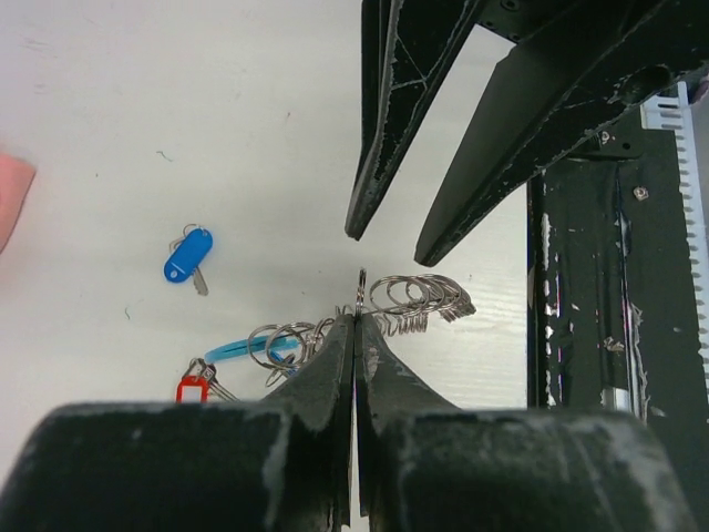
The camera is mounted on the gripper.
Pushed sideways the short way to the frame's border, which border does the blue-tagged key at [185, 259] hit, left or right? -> left
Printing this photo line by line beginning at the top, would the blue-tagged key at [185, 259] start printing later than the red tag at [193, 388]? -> no
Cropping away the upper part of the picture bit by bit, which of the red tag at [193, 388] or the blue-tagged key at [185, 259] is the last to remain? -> the red tag
